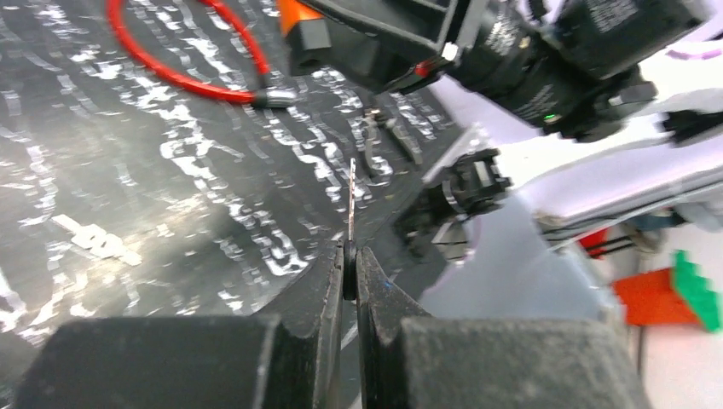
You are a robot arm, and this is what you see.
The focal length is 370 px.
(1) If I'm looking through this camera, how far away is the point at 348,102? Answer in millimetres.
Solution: The z-distance from the camera to the point at 348,102 is 615 mm.
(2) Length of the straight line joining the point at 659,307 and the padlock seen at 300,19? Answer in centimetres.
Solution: Measured point to point, the point at 659,307 and the padlock seen at 300,19 are 300 cm apart.
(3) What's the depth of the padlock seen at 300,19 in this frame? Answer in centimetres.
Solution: From where the picture was taken, the padlock seen at 300,19 is about 19 cm away.
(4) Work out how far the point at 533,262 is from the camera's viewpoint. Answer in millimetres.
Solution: Along the camera's viewing axis, the point at 533,262 is 747 mm out.
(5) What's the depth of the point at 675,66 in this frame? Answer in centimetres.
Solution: The point at 675,66 is at a depth of 31 cm.
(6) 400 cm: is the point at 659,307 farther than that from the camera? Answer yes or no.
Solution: No.
